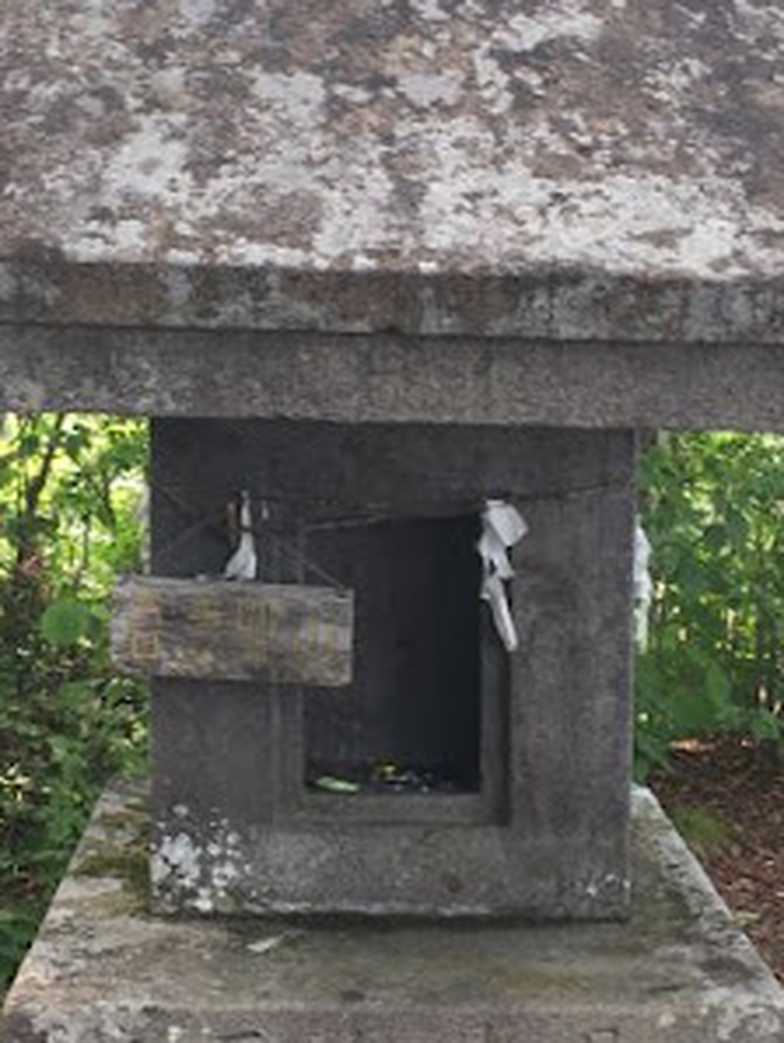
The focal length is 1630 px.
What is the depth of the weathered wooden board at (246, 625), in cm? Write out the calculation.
Opposite edges: (108, 624), (354, 638)
True size ≈ 37.0 cm
Size in the image = √((354 − 108)² + (638 − 624)²) = 246 px
Distance = focal length × true size ÷ size in the image = 1630 × 37.0 ÷ 246 = 245.2 cm
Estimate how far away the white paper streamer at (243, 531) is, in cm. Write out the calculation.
Opposite edges: (247, 492), (240, 582)
True size ≈ 14.0 cm
Size in the image = √((247 − 240)² + (582 − 492)²) = 90 px
Distance = focal length × true size ÷ size in the image = 1630 × 14.0 ÷ 90 = 253.6 cm
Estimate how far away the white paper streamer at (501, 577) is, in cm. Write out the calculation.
Opposite edges: (509, 502), (501, 646)
True size ≈ 22.5 cm
Size in the image = √((509 − 501)² + (646 − 502)²) = 144 px
Distance = focal length × true size ÷ size in the image = 1630 × 22.5 ÷ 144 = 254.7 cm
